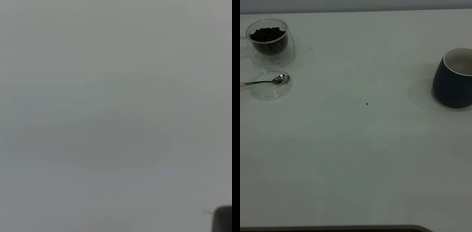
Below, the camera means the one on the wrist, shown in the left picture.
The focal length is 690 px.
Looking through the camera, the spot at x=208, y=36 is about 52.8 cm away.
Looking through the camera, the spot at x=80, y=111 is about 49.9 cm away.
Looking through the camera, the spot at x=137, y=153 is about 48.6 cm away.
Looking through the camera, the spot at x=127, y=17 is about 53.4 cm away.
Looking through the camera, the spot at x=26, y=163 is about 48.1 cm away.
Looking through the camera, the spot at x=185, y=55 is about 52.0 cm away.
